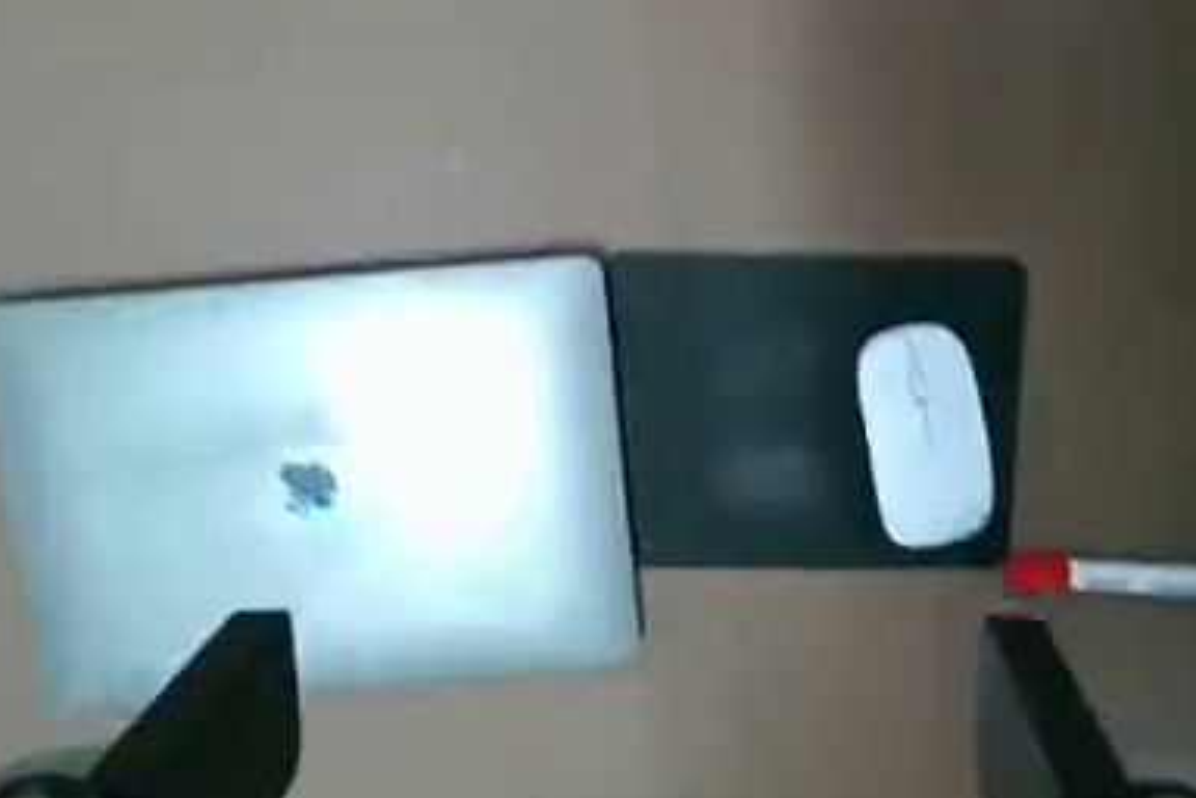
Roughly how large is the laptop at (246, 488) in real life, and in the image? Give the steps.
Physical size ≈ 30.6 cm
Edges: (3, 509), (621, 456)
Apparent size = sqrt((621 - 3)^2 + (509 - 456)^2) = 620 px
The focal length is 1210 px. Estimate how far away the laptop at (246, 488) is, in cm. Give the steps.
Distance = focal length * physical size / apparent size = 1210 * 30.6 / 620 = 59.7 cm
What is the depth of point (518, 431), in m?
0.591
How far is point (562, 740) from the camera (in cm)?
62.9
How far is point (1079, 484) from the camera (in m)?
0.616
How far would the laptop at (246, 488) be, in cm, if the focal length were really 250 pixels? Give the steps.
Distance = focal length * physical size / apparent size = 250 * 30.6 / 620 = 12.3 cm
